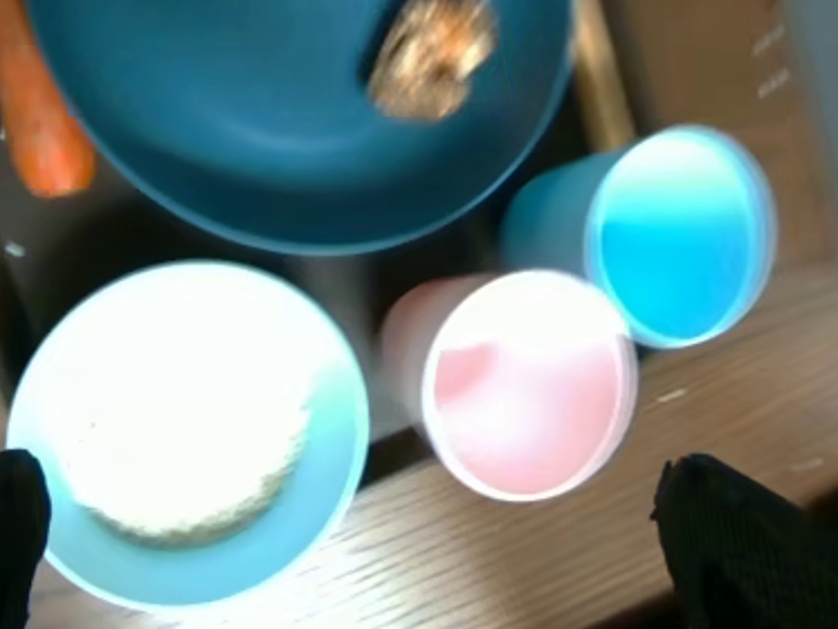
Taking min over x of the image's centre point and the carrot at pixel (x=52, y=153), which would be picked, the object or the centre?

the object

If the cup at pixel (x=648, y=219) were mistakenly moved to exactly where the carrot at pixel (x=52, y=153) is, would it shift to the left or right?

left

